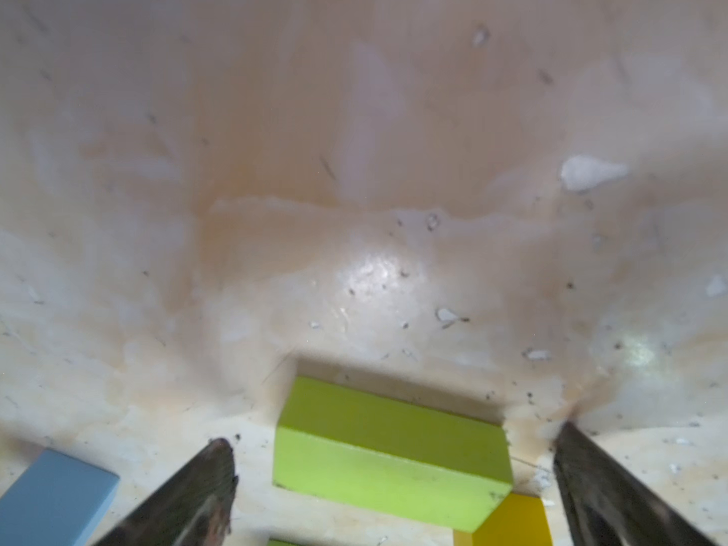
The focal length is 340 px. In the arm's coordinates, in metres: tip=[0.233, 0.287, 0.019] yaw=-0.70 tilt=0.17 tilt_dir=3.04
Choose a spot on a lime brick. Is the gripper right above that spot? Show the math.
Lime brick: pixel (389, 456)
Going straight down, the gripper lands at: (398, 455)
Offset right in the image ≈ -0.002 m
Offset up in the image ≈ 0.013 m
Image right, in the arm's axes = (cos(yaw), sin(yaw)) = (cos(-0.70), sin(-0.70)) = (0.765, -0.644)
Image up, in the arm's axes = (-sin(yaw), cos(yaw)) = (0.644, 0.765)
Move = offset right × image right + offset up × image up = -0.002 × (0.765, -0.644) + 0.013 × (0.644, 0.765) = (0.007, 0.011) m
Goal = tip + move = (0.233, 0.287) + (0.007, 0.011) = (0.240, 0.298) m
Distance to move = √(0.007² + 0.011²) = 0.013 m
Lined up (within 0.02 m)? 0.013 < 0.02, so yes
